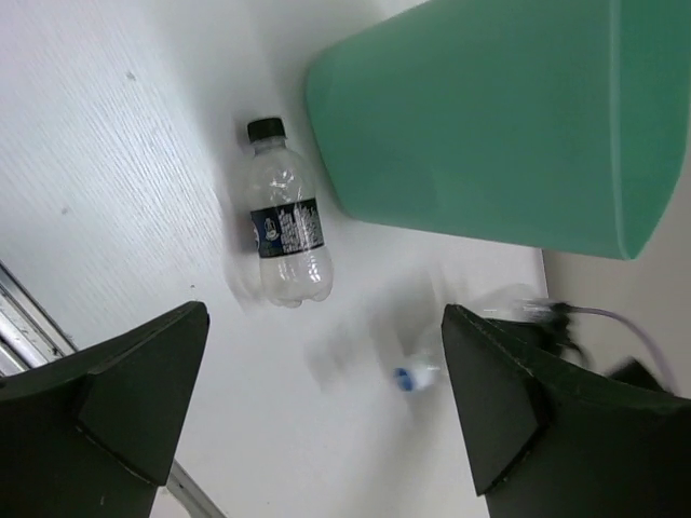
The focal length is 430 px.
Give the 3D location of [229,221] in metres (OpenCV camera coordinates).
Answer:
(-0.091, -0.035, 0.358)

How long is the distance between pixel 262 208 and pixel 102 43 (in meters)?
0.153

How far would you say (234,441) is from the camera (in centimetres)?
38.9

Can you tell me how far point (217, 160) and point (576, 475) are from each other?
331mm

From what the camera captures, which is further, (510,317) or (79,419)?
(510,317)

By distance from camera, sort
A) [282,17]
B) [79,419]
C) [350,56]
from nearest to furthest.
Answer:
[79,419] < [350,56] < [282,17]

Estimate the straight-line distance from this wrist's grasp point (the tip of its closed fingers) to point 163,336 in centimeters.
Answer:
5.4

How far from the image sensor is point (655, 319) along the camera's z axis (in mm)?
773

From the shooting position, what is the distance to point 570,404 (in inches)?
2.58

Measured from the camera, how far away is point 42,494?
0.072 metres

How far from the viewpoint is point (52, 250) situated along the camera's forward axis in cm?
27.4

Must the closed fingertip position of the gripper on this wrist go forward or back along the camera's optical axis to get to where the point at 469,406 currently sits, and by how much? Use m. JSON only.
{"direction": "back", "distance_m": 0.031}

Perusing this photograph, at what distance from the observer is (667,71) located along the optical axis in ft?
1.149

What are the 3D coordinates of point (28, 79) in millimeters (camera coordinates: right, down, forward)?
(-188, -112, 255)

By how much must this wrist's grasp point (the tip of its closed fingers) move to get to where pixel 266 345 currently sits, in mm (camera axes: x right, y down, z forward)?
(-62, 61, 251)

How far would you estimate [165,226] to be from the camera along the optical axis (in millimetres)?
323

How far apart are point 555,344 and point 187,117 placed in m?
0.435

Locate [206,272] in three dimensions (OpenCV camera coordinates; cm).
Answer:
(-10.8, 0.8, 35.0)

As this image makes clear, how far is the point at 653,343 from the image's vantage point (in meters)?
0.802

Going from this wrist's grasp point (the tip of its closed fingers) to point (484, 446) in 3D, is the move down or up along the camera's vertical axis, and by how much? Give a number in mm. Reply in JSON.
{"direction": "down", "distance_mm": 29}

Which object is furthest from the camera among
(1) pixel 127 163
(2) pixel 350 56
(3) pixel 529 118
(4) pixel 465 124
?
(2) pixel 350 56

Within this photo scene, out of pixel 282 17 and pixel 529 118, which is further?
pixel 282 17

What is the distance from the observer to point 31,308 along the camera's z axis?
269 mm

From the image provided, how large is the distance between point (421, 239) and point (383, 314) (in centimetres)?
11.2

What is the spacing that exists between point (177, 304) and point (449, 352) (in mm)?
257

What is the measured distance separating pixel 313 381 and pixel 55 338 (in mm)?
245

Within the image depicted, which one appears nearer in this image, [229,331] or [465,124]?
[465,124]
